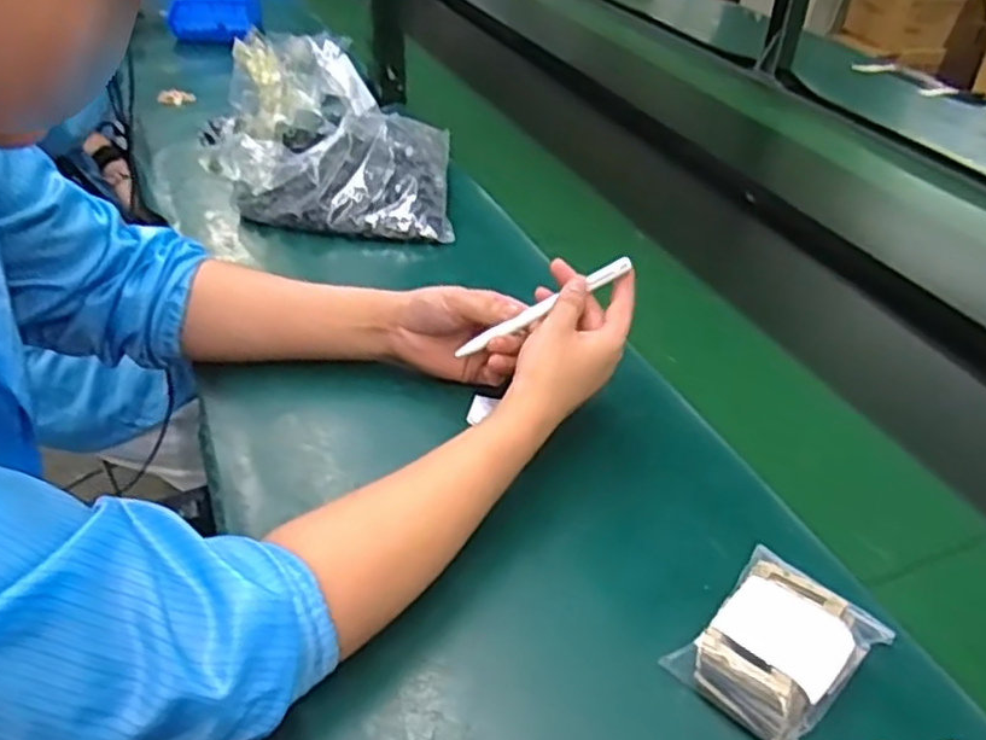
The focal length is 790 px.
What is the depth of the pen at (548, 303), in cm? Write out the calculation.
Edges: (456, 357), (632, 261)
Physical size across the line of sight ≈ 14.6 cm
Apparent size = √((632 - 456)² + (357 - 261)²) = 200 px
Depth = focal length · physical size / apparent size = 790 · 14.6 / 200 = 57.7 cm
